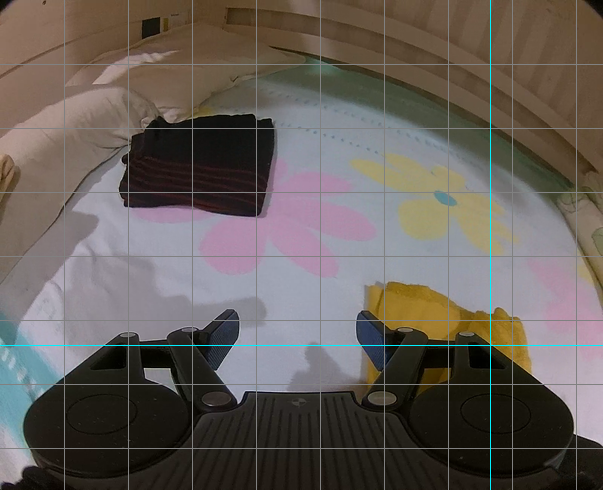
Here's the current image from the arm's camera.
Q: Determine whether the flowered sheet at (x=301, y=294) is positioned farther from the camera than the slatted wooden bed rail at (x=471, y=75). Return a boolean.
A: False
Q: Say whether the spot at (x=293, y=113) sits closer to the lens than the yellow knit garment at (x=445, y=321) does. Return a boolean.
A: False
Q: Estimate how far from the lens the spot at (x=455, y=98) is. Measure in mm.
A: About 716 mm.
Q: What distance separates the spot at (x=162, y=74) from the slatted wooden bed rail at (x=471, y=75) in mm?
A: About 894 mm.
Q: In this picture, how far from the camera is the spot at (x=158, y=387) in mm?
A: About 63 mm.
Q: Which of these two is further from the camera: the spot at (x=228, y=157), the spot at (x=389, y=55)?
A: The spot at (x=389, y=55).
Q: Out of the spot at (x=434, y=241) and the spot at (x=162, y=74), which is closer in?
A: The spot at (x=434, y=241).
